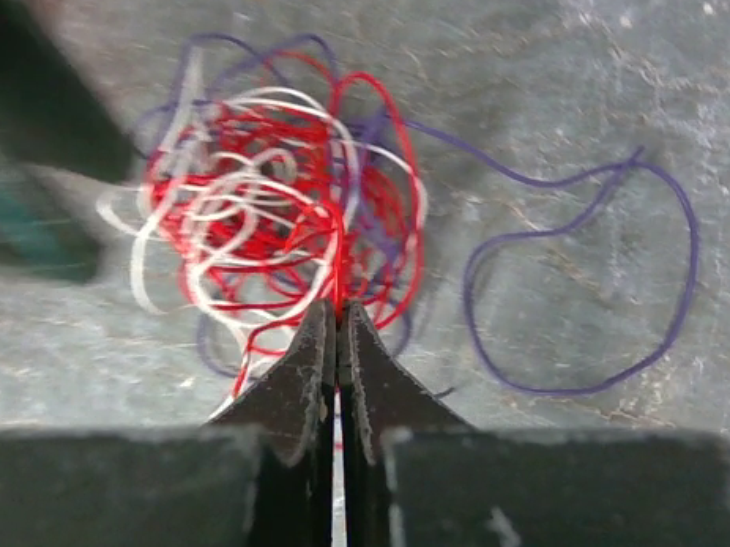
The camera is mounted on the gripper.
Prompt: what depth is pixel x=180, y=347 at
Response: 27.7 centimeters

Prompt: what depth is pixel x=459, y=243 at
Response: 23.4 centimeters

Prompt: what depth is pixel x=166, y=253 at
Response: 28.0 centimeters

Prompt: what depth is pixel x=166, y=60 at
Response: 28.0 centimeters

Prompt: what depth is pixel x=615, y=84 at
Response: 21.5 centimeters

